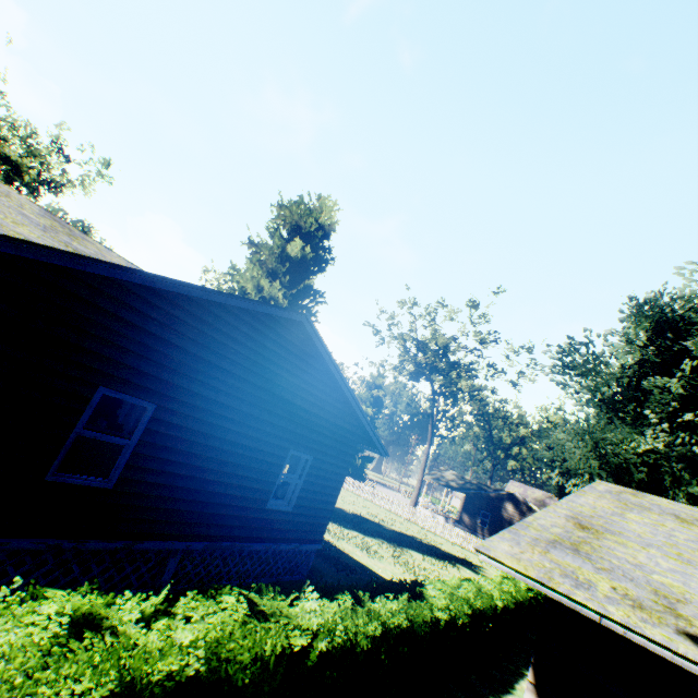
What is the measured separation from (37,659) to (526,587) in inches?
674

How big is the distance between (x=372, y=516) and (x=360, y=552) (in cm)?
1221

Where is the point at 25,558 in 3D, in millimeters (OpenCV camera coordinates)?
(-5092, 3306, 5496)

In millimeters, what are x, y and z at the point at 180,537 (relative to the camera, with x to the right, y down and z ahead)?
(-3572, 3988, 7398)

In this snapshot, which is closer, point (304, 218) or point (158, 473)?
point (158, 473)

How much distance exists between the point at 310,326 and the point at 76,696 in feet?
22.8

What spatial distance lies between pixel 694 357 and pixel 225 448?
69.1 feet

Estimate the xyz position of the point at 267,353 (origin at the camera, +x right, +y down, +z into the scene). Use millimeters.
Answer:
(-1983, 120, 8516)

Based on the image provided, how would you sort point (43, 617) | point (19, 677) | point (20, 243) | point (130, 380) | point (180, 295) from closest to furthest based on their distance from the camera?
1. point (19, 677)
2. point (43, 617)
3. point (20, 243)
4. point (130, 380)
5. point (180, 295)

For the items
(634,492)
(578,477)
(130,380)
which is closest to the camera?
(130,380)

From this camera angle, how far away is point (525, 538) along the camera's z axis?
5.29 metres

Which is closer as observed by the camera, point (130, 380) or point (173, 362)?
point (130, 380)

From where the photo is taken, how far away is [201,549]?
26.0ft

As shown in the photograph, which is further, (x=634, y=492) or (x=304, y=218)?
(x=304, y=218)

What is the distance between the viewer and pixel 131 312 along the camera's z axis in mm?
6082

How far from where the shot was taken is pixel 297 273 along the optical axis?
24.7 m

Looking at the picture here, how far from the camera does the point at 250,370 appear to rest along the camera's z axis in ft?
26.9

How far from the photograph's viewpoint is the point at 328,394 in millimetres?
10523

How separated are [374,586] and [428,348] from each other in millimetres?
30532

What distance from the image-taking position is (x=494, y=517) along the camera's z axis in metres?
38.8

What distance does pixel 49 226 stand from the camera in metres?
7.79

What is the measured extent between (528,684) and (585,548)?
2.00 m

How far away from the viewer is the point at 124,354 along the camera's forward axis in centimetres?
609
